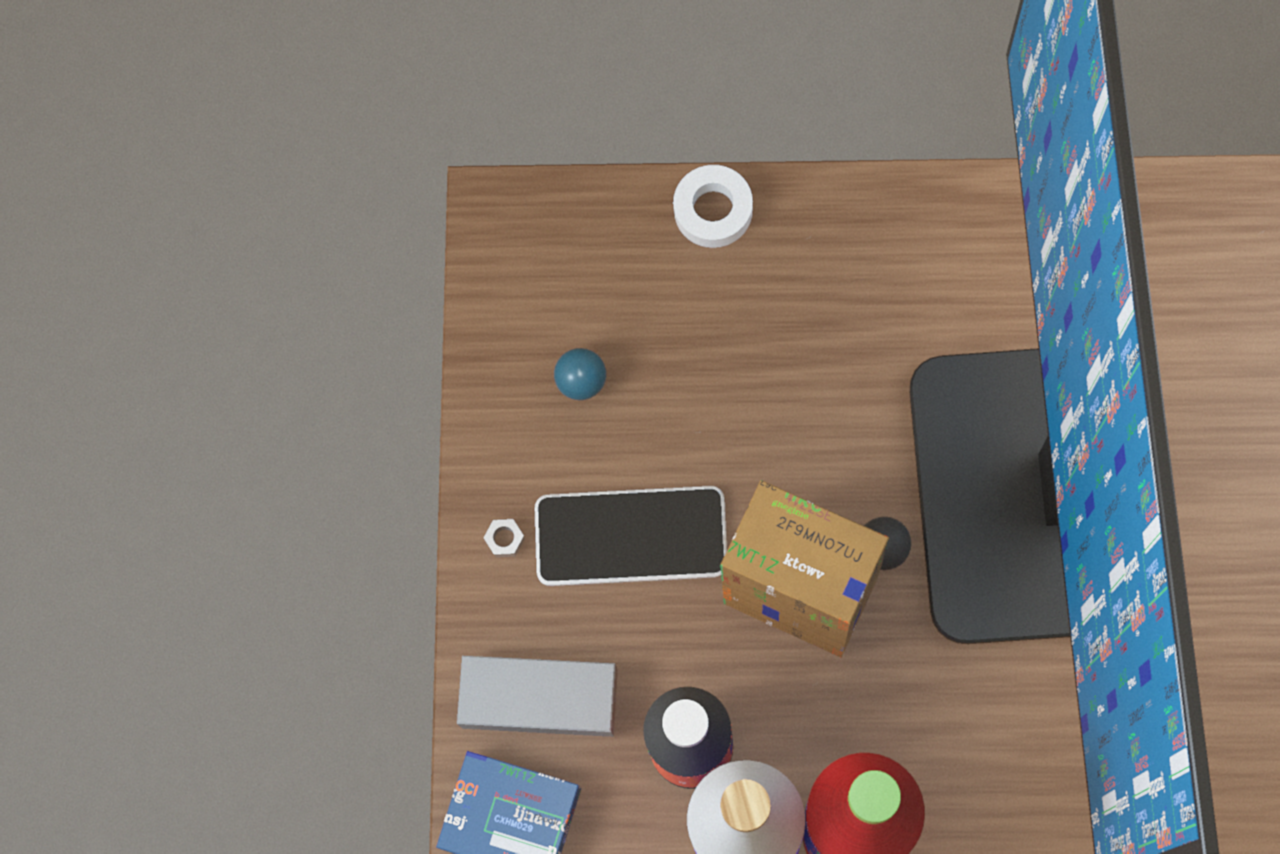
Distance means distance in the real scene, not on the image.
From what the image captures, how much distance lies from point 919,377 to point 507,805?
44.3 centimetres

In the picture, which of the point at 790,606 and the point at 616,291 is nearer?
the point at 790,606

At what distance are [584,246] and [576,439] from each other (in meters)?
0.154

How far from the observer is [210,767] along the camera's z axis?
2.521 m

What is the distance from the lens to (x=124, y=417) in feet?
8.614

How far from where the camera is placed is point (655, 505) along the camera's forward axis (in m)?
1.701

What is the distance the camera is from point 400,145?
105.93 inches

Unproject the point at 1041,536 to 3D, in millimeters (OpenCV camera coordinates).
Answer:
(297, 81, 1679)

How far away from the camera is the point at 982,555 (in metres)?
1.678

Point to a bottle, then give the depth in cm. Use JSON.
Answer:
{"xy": [863, 808], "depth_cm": 135.0}

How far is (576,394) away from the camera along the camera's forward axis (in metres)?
1.705

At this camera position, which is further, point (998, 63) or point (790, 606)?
point (998, 63)

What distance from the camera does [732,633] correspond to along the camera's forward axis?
1.683 metres

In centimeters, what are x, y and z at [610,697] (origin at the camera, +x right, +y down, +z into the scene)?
(-2.1, 19.6, 164.2)

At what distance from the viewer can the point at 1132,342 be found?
122.9 centimetres

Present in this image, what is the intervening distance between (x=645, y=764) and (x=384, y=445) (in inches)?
39.78

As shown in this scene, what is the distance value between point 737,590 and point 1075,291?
1.130 ft

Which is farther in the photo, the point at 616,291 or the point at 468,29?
the point at 468,29
